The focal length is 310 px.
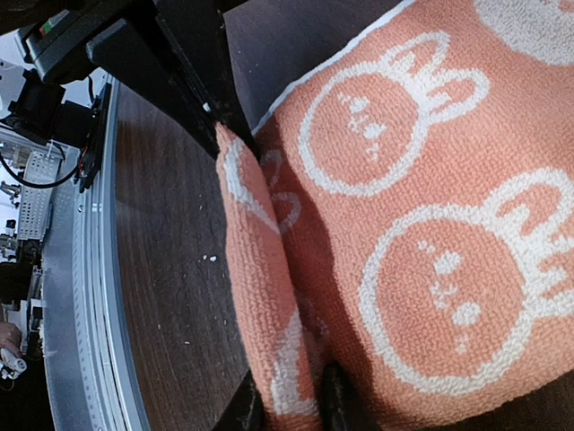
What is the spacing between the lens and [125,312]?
0.213m

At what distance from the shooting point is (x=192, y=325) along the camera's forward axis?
6.12 inches

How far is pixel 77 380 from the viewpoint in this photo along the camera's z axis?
0.946 ft

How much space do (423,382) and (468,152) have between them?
0.218 feet

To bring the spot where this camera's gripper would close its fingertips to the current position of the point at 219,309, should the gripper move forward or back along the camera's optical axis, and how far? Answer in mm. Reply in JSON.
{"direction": "forward", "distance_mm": 52}

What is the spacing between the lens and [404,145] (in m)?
0.092

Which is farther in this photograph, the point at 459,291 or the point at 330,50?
the point at 330,50

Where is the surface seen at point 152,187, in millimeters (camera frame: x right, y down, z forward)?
(-108, -20, 218)

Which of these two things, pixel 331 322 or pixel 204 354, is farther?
pixel 204 354

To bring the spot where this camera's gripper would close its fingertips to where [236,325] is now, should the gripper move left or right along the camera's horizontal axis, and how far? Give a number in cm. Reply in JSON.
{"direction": "left", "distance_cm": 2.8}

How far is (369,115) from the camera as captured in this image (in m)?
0.101

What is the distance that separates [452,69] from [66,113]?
1.492 ft

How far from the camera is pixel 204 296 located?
15.3cm

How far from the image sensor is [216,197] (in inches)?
6.38

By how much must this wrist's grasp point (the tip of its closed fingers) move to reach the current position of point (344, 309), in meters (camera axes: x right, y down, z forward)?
(0.015, -0.025, -0.001)

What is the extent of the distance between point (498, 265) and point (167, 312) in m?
0.176

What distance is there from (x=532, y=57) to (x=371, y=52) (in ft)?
0.196

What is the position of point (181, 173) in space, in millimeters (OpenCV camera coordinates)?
(-73, -27, 192)

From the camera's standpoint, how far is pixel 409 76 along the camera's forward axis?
9.3 cm

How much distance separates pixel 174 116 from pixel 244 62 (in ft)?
0.301

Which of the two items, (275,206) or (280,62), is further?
(280,62)

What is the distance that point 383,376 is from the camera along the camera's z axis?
77 millimetres

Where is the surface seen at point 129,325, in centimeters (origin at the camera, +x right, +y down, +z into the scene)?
(-12.7, 8.8, 20.5)

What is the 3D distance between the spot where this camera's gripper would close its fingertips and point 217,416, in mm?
75

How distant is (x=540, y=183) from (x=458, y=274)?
34 mm

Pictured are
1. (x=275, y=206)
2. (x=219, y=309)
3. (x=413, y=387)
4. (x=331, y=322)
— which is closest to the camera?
(x=413, y=387)

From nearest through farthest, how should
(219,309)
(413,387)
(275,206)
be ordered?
(413,387)
(275,206)
(219,309)
